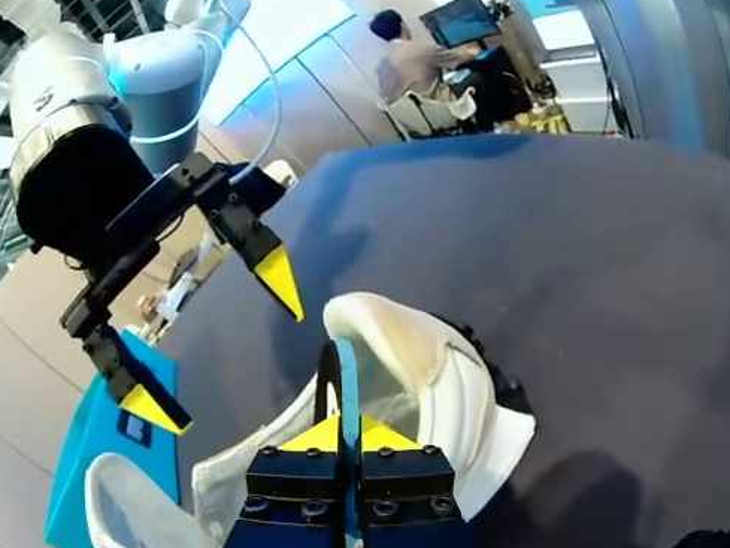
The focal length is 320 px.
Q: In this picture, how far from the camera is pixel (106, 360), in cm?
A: 12.3 centimetres.
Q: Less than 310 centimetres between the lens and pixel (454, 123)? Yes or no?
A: yes
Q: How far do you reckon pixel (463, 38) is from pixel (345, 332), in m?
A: roughly 2.611 metres
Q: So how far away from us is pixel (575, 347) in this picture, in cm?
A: It's 16.0 centimetres away.
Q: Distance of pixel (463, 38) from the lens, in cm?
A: 182.0 centimetres, roughly.
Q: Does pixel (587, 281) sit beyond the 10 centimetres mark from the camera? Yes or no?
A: yes
